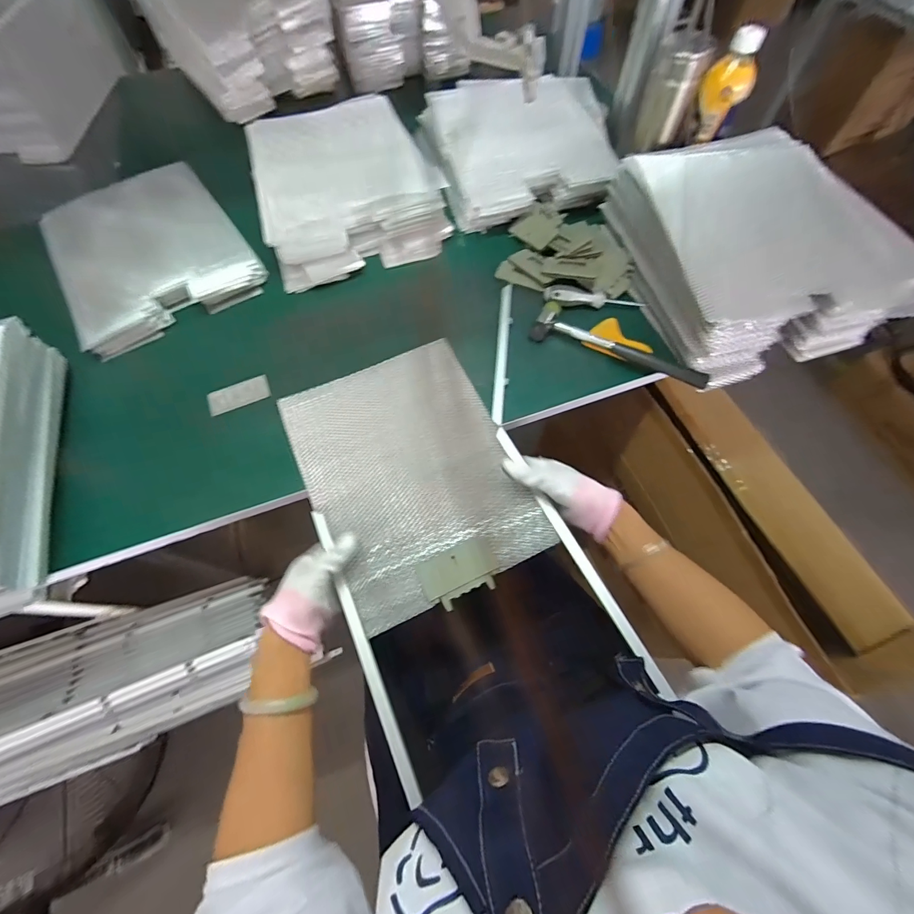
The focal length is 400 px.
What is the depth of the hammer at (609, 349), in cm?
56.9
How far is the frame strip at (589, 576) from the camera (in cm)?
44.0
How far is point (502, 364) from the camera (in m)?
0.565
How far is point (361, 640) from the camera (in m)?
0.410
